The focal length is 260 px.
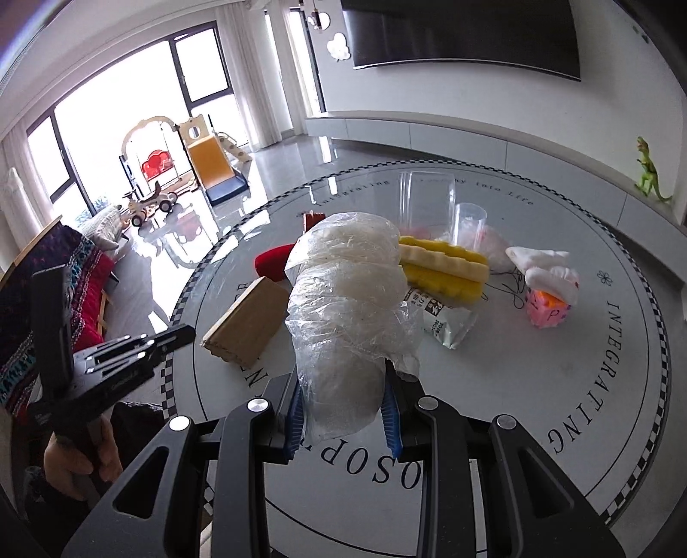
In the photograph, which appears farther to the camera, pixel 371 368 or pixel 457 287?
pixel 457 287

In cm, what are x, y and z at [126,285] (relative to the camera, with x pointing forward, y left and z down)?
(121.8, 135.5, -2.2)

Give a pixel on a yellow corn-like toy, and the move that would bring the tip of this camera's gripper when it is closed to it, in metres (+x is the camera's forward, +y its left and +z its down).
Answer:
[442, 268], offset (0.100, -0.088, -0.055)

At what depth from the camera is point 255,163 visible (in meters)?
2.465

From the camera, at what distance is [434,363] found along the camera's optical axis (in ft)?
0.697

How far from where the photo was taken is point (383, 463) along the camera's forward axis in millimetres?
159

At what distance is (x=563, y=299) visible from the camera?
18.1 cm

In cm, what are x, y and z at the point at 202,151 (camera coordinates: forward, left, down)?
(196.0, 132.9, -128.1)

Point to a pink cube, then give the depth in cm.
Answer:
(548, 311), 19.5 cm

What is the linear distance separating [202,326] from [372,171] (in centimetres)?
46.2

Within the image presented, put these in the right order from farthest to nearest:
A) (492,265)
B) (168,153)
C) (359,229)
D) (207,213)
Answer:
(168,153), (207,213), (492,265), (359,229)

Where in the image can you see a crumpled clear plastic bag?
(350, 318)

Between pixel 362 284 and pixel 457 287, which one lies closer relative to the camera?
pixel 362 284

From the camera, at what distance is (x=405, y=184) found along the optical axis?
1.542 feet

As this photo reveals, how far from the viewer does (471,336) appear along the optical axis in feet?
0.737

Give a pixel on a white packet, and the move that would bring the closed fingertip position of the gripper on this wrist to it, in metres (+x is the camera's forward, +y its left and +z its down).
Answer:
(445, 320), offset (0.091, -0.087, -0.009)

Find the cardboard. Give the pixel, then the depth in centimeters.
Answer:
(247, 324), 24.4 centimeters

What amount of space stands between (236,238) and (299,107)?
334.2 centimetres

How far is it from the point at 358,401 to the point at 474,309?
0.199 meters

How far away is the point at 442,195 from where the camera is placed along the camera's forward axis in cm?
42.2

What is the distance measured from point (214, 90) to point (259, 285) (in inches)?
136.59

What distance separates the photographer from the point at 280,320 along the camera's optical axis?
272 mm
